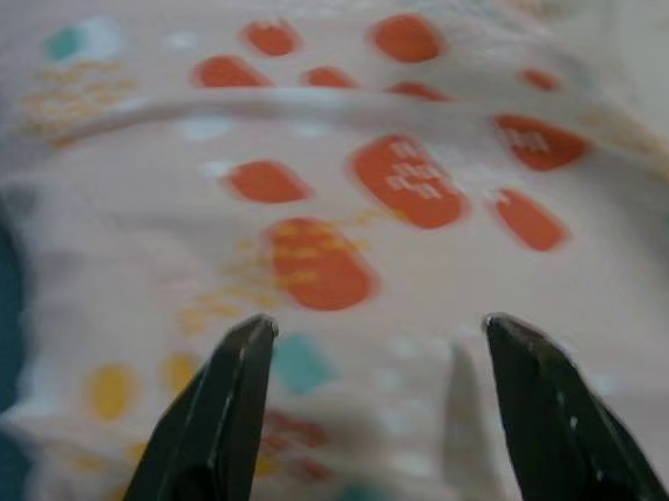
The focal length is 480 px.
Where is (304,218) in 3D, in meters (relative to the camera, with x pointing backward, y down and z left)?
(-0.192, -0.013, 0.012)

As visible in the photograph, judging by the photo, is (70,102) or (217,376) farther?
(70,102)

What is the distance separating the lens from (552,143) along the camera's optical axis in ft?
0.725

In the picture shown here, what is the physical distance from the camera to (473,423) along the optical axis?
0.496 feet

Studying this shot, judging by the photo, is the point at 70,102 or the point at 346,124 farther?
the point at 70,102

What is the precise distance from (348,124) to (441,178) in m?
0.050

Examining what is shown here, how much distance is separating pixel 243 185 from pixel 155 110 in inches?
2.74

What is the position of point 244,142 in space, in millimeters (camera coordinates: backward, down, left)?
(-217, -48, 40)

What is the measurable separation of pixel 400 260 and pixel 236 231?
6.5cm

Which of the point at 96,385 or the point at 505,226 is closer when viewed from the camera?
the point at 96,385

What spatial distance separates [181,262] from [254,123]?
0.076 m

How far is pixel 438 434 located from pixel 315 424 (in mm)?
39

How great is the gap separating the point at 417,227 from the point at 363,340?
0.175 feet

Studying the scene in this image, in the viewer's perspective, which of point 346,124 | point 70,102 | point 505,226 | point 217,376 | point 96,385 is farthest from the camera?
point 70,102

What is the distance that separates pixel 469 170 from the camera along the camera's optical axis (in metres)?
0.209

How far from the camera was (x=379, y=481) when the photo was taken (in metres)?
0.145

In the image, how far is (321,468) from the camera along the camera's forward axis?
14.5 cm

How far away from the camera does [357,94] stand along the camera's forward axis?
234mm

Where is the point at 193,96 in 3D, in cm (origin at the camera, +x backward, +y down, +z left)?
(-23.5, -7.4, 6.8)

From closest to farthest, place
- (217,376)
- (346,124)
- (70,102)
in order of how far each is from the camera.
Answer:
(217,376) → (346,124) → (70,102)

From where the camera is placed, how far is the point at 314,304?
17.0cm

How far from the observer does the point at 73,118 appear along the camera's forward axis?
0.244 meters

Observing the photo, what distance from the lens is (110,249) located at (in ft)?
0.649
